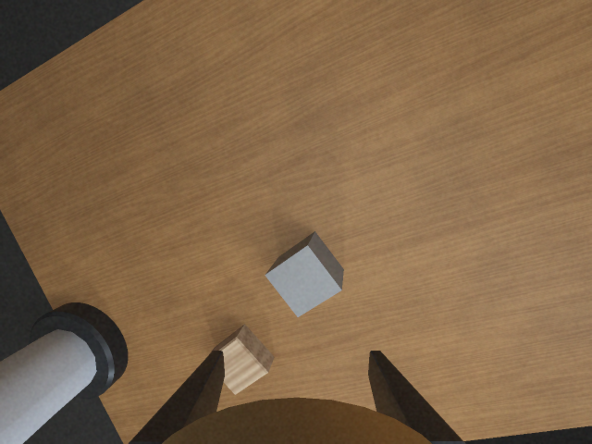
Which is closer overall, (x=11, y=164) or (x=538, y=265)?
(x=538, y=265)

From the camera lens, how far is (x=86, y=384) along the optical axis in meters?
0.264

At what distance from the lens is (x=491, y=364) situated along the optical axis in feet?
0.716

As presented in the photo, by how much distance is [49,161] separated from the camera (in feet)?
0.828

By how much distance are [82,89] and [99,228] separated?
4.37 inches

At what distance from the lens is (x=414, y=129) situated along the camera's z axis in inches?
7.64

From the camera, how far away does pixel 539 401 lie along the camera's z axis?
0.217m

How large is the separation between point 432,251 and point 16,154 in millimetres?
348

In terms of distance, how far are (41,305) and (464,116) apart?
39.6 cm

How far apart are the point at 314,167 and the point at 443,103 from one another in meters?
0.091

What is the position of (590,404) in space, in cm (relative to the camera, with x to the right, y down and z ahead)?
(20.7, 12.9, 21.1)

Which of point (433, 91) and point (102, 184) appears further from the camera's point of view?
point (102, 184)

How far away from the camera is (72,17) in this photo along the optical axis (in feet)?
0.727

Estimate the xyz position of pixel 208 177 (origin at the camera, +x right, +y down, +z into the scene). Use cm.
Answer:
(-6.7, -3.4, 22.8)

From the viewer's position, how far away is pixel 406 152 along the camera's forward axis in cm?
19.8

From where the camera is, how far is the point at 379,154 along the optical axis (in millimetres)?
201

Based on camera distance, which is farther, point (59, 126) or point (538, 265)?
point (59, 126)
